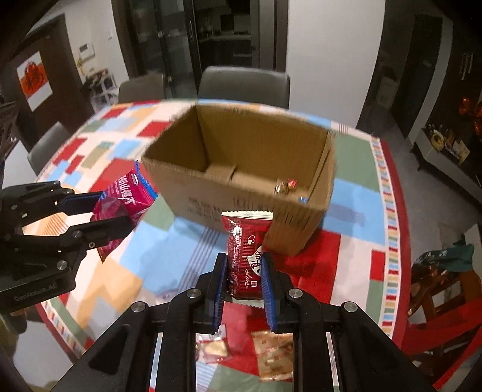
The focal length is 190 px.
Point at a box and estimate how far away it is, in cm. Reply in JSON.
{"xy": [221, 158], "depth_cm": 36.9}
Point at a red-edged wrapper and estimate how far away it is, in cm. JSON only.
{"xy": [246, 228], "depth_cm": 11.5}
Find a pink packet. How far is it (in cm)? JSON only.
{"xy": [129, 195], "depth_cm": 11.9}
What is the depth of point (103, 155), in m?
0.474
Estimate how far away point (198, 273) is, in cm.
27.9
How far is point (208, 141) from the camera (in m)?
0.342
